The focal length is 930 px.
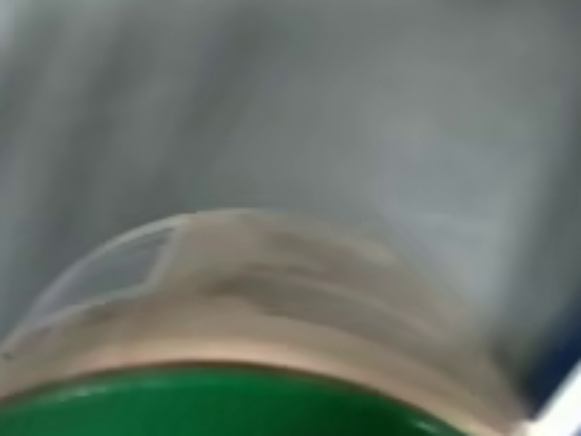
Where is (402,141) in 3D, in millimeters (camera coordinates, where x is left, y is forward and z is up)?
(-14, 121, 10)

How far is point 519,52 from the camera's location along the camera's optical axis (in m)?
0.119

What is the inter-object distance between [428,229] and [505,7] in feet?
0.097

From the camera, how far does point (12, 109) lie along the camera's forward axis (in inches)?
4.69

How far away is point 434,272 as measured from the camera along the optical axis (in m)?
0.124

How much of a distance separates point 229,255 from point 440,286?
2.8 centimetres

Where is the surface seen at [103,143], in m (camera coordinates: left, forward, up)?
(0.025, 0.120, 0.010)

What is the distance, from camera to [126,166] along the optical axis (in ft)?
0.397

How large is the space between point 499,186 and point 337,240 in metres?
0.022

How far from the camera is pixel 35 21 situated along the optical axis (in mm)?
117

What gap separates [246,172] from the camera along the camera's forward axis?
121mm

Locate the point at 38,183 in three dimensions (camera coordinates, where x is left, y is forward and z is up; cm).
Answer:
(3.4, 12.1, 0.5)

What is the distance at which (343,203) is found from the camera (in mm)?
122

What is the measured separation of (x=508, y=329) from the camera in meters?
0.126

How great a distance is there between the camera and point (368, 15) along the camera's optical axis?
4.63 inches
